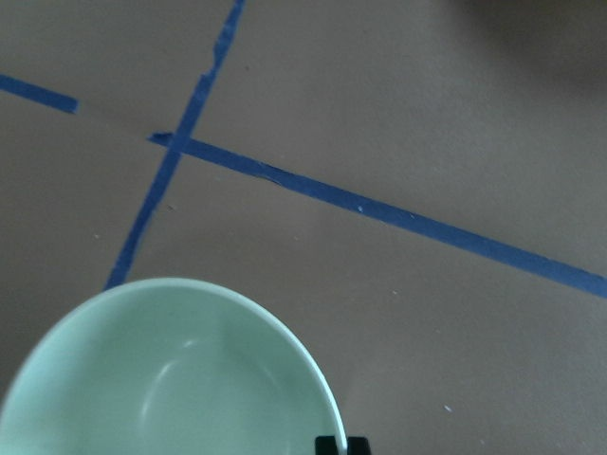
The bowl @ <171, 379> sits 20.9 cm from the camera.
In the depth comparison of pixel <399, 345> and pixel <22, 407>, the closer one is pixel <22, 407>.
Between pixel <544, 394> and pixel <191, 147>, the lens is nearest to pixel <544, 394>.
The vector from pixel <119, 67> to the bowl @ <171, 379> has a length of 19.0 cm.
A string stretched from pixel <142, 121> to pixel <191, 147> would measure 3.5 cm.
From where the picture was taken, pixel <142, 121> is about 26.3 cm away.
